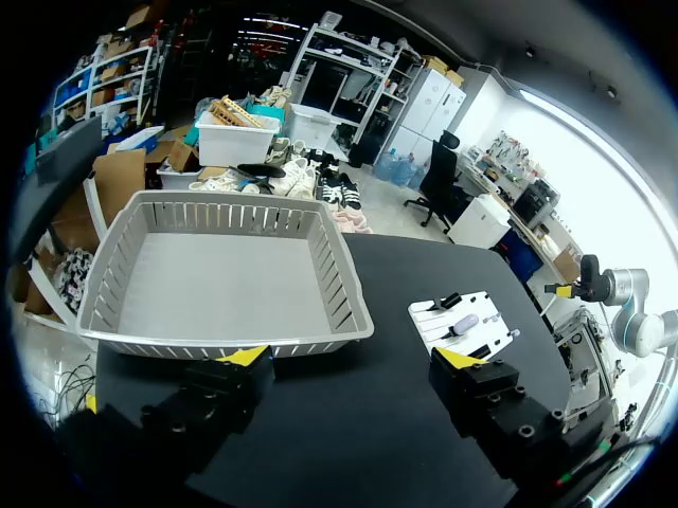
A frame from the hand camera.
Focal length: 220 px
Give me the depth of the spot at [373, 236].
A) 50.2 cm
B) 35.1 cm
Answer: A
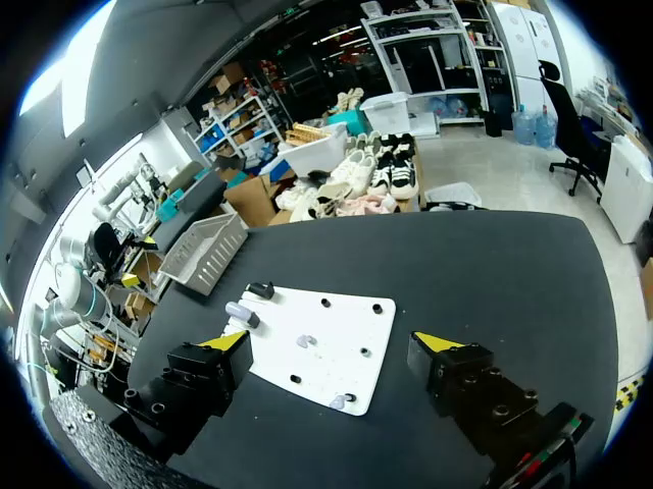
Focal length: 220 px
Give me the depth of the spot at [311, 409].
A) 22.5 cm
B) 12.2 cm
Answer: A
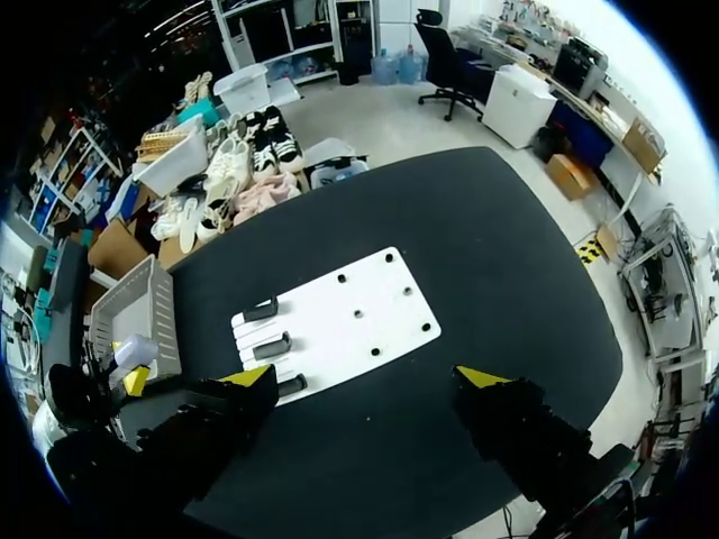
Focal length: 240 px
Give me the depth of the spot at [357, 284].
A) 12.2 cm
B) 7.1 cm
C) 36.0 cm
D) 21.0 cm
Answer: C
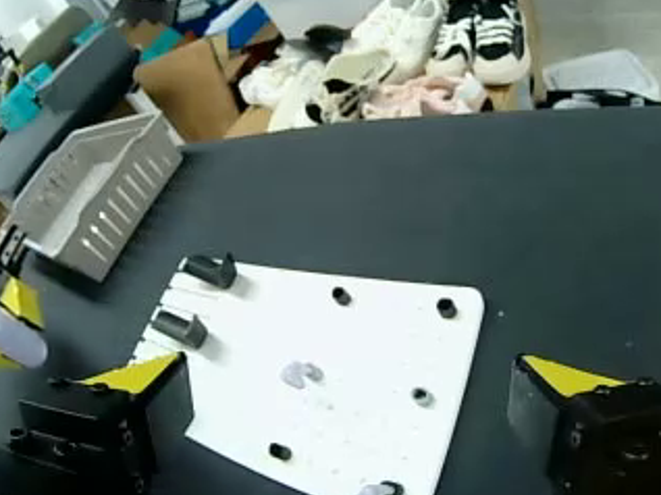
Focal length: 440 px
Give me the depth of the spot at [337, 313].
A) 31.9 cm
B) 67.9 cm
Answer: A
